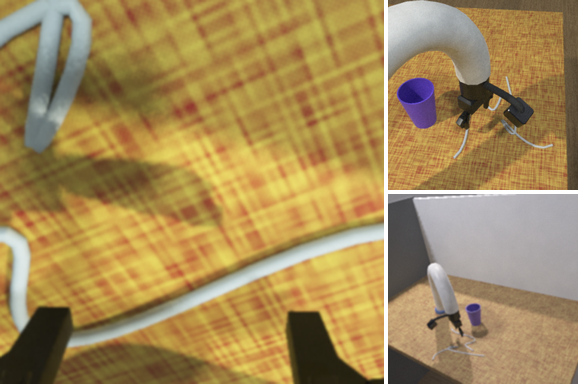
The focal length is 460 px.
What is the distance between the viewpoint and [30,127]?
0.464ft

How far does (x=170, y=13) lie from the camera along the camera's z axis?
12.5 cm

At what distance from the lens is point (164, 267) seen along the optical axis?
0.177m

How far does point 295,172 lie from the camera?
0.493 ft

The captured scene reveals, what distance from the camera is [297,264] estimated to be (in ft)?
0.565

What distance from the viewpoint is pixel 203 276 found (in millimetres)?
178

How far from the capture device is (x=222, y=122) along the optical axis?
142 mm

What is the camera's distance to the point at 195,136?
0.145 m

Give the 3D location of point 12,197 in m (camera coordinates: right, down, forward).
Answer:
(-0.062, 0.002, 0.163)

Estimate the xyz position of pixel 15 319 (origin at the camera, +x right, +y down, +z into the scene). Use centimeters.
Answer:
(-6.9, 5.0, 18.8)

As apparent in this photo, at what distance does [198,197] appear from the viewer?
0.519 ft
